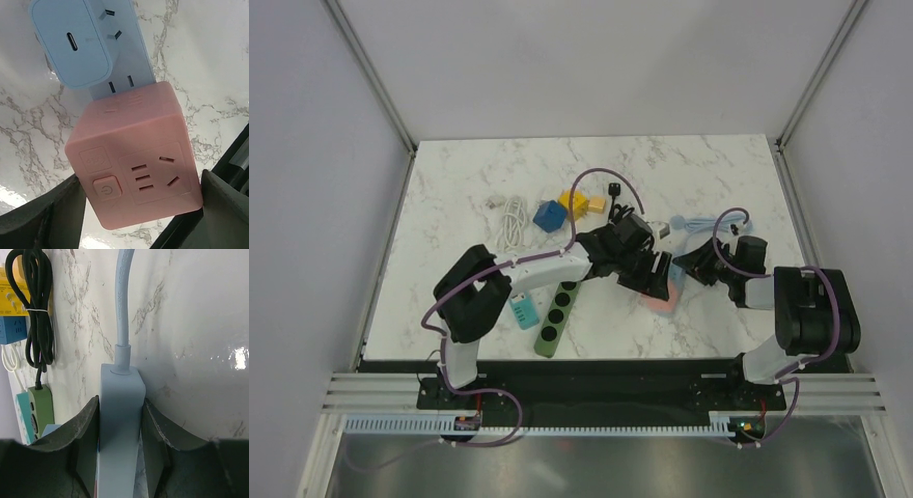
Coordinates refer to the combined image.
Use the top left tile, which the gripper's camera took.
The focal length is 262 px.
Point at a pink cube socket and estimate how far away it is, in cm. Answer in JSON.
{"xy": [136, 156], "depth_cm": 12.5}
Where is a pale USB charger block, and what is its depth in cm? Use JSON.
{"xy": [73, 37], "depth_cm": 12.3}
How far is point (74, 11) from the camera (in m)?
0.12
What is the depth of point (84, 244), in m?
0.23
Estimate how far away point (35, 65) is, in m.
0.17
